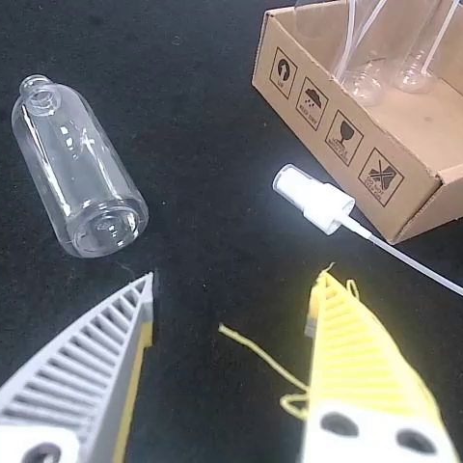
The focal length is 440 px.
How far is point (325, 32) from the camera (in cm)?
27.8
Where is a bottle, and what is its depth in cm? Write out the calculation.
Location: (78, 177)
Edge pixels: (35, 185), (110, 142)
Size in the image = sqrt((110 - 35)**2 + (185 - 142)**2) = 86 px
True size ~ 4.3 cm
Distance = focal length * true size / size in the image = 440 * 4.3 / 86 = 22.0 cm
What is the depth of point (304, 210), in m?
0.238
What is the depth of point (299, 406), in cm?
18.2
